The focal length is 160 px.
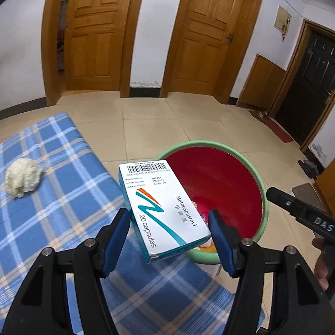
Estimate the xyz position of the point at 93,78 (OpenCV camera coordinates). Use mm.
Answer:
(-895, -1077, 1548)

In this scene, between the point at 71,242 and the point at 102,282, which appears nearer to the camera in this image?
the point at 102,282

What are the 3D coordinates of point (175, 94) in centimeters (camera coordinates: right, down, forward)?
(10.1, -94.4, 189.1)

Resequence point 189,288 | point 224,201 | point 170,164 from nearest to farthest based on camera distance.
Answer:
1. point 189,288
2. point 170,164
3. point 224,201

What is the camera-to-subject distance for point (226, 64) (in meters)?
1.711

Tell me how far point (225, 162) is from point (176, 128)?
104.7cm

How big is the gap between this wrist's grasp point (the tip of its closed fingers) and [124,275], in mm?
88

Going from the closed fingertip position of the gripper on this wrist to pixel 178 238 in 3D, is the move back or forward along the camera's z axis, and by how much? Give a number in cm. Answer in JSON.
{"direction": "back", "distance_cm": 3.2}

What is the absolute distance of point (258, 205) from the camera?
269mm

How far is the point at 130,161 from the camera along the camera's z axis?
99.7 centimetres

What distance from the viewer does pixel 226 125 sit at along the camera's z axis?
1.567 metres

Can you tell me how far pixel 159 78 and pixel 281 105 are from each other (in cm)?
206.4

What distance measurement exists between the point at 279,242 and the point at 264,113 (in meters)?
2.056

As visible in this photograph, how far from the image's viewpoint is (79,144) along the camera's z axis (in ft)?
0.812

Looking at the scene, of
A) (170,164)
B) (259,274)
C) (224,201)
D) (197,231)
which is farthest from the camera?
(224,201)

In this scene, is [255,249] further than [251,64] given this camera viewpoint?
No

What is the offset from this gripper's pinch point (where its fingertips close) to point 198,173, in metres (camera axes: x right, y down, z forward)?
(0.075, -0.023, 0.265)

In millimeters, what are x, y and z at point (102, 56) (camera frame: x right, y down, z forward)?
(-738, -1259, 1366)

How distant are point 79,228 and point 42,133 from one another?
0.785 ft

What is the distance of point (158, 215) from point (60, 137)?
0.266 metres

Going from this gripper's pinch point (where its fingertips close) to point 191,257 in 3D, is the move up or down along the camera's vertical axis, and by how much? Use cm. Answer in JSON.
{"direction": "down", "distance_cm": 7.9}

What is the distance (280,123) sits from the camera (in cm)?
210.6

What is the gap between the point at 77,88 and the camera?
5.251ft

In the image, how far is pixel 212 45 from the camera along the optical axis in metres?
1.516

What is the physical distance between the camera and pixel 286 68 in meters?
1.598

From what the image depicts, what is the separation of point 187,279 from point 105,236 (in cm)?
11.5

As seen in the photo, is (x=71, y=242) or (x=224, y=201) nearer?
(x=71, y=242)
